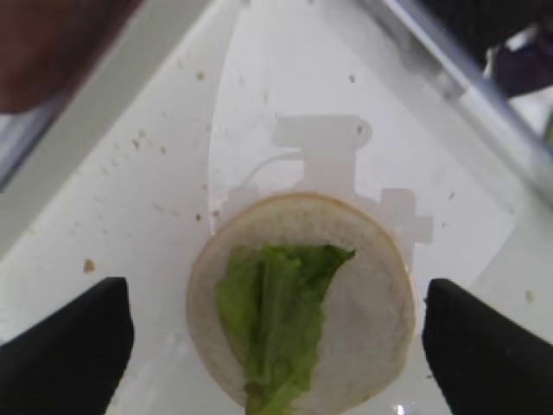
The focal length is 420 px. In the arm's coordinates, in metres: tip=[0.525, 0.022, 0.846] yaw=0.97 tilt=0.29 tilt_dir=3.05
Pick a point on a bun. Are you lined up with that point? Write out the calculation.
Bun: at (371, 303)
Going straight down, the gripper lands at: (289, 279)
Error right in the image ≈ 0.031 m
Error up in the image ≈ -0.017 m
Image right, in the arm's axes = (cos(yaw), sin(yaw)) = (cos(0.97), sin(0.97)) = (0.565, 0.825)
Image up, in the arm's axes = (-sin(yaw), cos(yaw)) = (-0.825, 0.565)
Move = error right * image right + error up * image up = 0.031 * (0.565, 0.825) + (-0.017) * (-0.825, 0.565) = (0.032, 0.016) m
Target = tip + move = (0.525, 0.022) + (0.032, 0.016) = (0.557, 0.038) m
Distance to move = sqrt(0.032^2 + 0.016^2) = 0.036 m
Lined up (within 0.02 m)? 0.036 >= 0.02, so no
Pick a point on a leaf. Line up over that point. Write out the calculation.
Leaf: at (275, 322)
Going straight down, the gripper lands at: (289, 279)
Error right in the image ≈ -0.006 m
Error up in the image ≈ -0.018 m
Image right, in the arm's axes = (cos(yaw), sin(yaw)) = (cos(0.97), sin(0.97)) = (0.565, 0.825)
Image up, in the arm's axes = (-sin(yaw), cos(yaw)) = (-0.825, 0.565)
Move = error right * image right + error up * image up = -0.006 * (0.565, 0.825) + (-0.018) * (-0.825, 0.565) = (0.011, -0.015) m
Target = tip + move = (0.525, 0.022) + (0.011, -0.015) = (0.536, 0.007) m
Distance to move = sqrt(0.011^2 + (-0.015)^2) = 0.019 m
Lined up already (within 0.02 m)? 0.019 < 0.02, so yes
